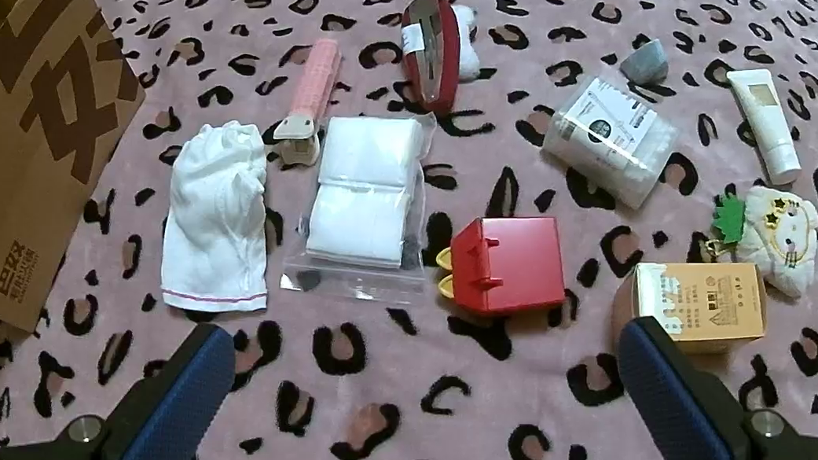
breadth of the red box seen at (504, 268): 6 centimetres.
the cardboard box seen at (709, 307) distance from the red box seen at (504, 268): 12 centimetres.
the cardboard box seen at (709, 307) camera distance: 22 centimetres.
